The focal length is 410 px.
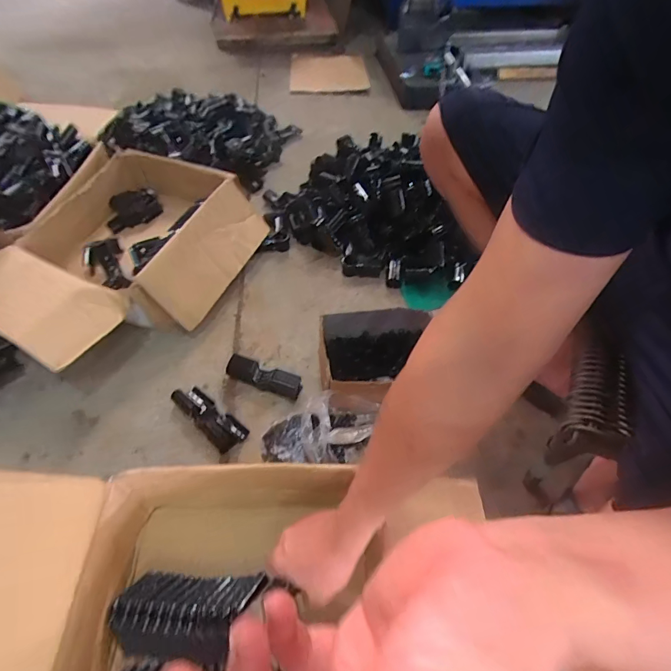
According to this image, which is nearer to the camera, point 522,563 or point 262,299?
point 522,563

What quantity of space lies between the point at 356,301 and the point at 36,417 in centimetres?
60.3

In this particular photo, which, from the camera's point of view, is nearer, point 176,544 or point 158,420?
point 176,544

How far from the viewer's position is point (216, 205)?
824mm

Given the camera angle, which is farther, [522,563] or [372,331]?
[372,331]

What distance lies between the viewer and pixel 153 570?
21.28 inches

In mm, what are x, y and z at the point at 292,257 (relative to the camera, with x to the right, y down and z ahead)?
(-94, -171, 911)

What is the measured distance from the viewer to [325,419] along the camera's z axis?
1.987 feet

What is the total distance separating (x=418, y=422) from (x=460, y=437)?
4.0 cm

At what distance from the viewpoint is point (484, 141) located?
0.554 meters

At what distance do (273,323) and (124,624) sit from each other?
49.9 centimetres

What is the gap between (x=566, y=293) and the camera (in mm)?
271

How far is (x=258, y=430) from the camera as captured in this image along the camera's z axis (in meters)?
0.669

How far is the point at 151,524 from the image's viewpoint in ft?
1.898

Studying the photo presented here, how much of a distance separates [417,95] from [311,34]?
0.988m

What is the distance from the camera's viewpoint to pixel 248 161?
3.528 ft

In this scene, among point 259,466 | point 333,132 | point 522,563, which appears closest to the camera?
point 522,563

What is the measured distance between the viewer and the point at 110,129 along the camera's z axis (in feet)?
3.664

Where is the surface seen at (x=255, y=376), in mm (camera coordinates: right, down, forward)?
(-135, 69, 696)

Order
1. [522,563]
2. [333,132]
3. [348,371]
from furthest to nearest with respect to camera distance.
[333,132] → [348,371] → [522,563]

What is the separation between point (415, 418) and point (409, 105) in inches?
49.79

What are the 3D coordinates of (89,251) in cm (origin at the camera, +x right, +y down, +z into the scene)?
(-49.6, -16.9, 83.5)

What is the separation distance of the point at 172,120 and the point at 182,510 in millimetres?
1072
